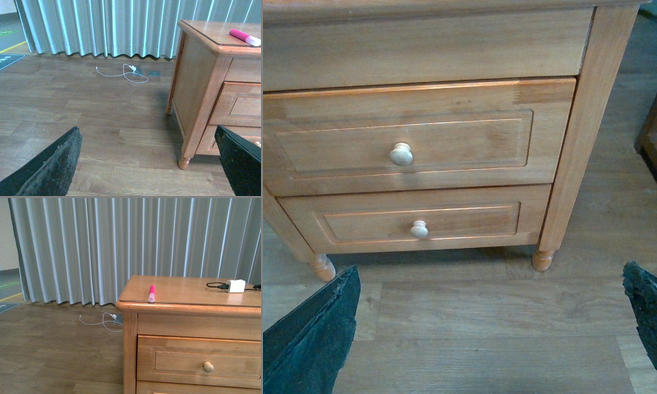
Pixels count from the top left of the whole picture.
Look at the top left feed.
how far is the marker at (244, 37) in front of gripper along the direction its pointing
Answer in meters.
0.35m.
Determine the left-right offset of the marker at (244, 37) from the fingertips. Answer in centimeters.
Right by 27cm.
